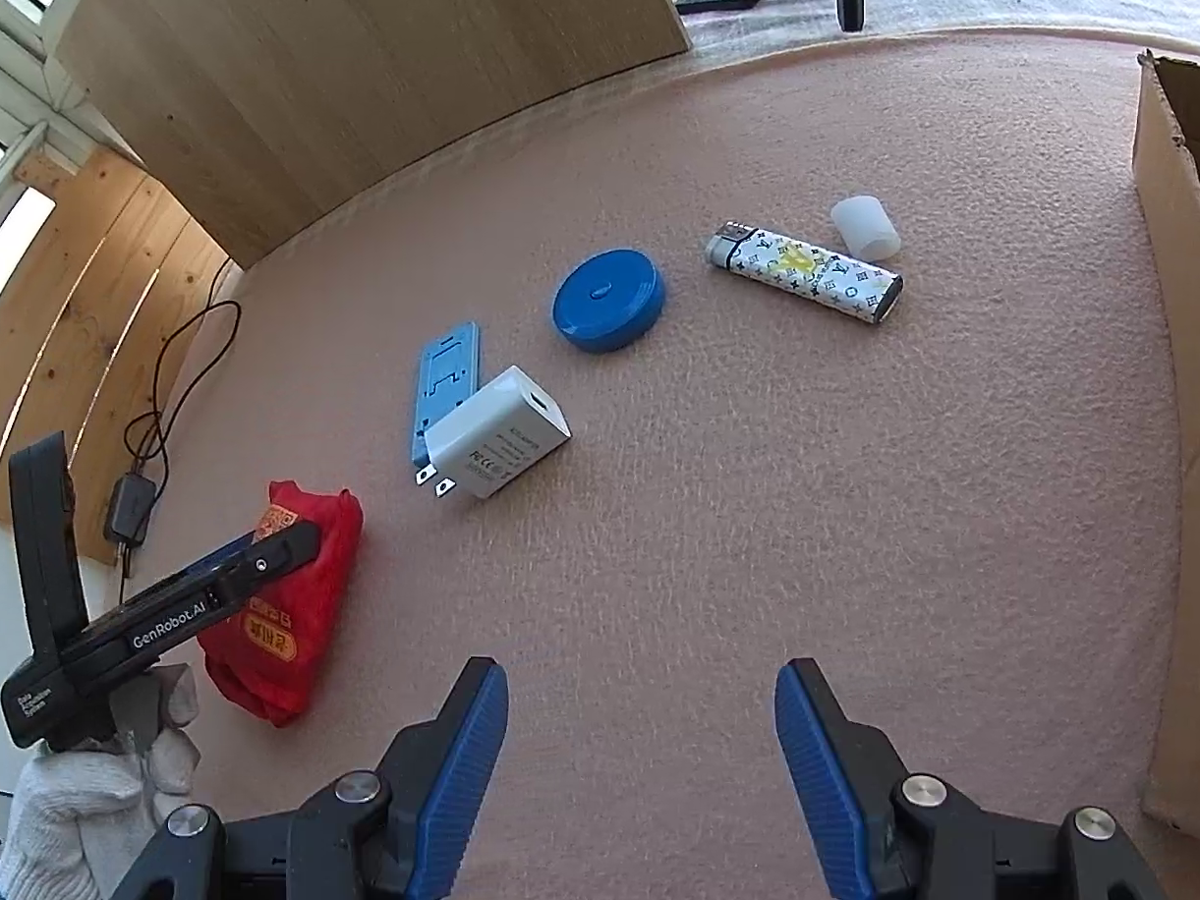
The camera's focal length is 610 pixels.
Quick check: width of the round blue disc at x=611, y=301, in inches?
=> 1.9 in.
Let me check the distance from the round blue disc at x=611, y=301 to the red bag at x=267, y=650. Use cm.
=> 21.9 cm.
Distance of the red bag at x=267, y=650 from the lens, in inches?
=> 9.3 in.
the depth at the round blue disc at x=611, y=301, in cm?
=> 24.2 cm.
